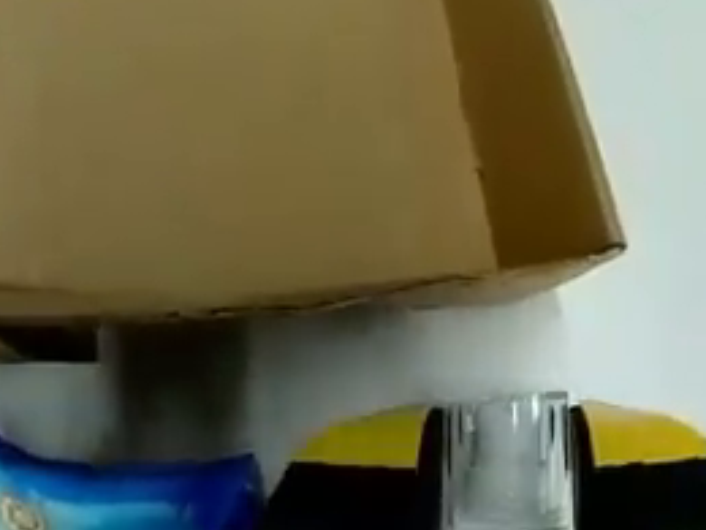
the surface at (688,349) camera depth (cm)	14.7
camera-to-surface at (281,197) distance (cm)	13.7
the surface at (558,139) depth (from camera) (cm)	13.3
the surface at (378,20) distance from the surface at (405,452) (cm)	13.2
